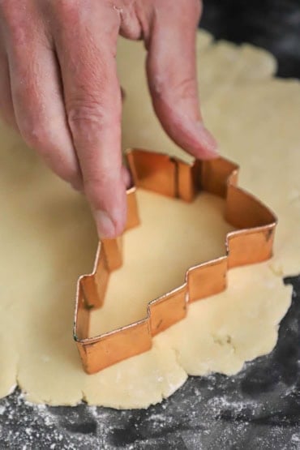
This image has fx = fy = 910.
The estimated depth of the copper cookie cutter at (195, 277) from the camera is 310 mm.
